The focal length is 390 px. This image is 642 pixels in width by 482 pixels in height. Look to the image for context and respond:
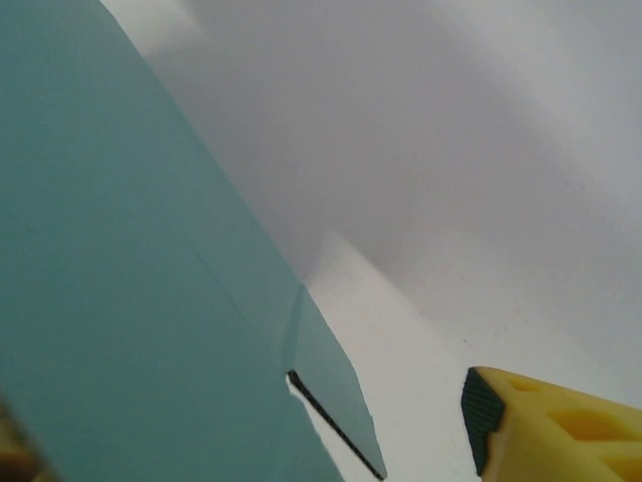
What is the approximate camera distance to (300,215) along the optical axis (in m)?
0.21

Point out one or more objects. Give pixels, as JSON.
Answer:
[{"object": "broad teal panel", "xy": [120, 251]}]

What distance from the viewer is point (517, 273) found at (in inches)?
8.41

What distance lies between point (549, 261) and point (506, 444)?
0.17 metres

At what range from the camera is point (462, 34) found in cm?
20.9

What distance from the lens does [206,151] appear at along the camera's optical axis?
0.679ft

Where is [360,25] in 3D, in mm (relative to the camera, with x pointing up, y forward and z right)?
(114, 207, 20)

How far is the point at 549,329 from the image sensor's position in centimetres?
21.5

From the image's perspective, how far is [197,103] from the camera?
20.6 cm

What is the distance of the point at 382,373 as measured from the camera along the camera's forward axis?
0.21 metres

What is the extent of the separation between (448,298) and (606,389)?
0.340 feet

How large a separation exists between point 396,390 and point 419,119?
0.482 feet

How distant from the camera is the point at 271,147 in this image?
208 mm

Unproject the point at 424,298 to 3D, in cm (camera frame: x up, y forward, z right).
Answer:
(-3.2, 21.3, 5.5)

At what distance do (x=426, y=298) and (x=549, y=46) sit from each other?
15.2cm
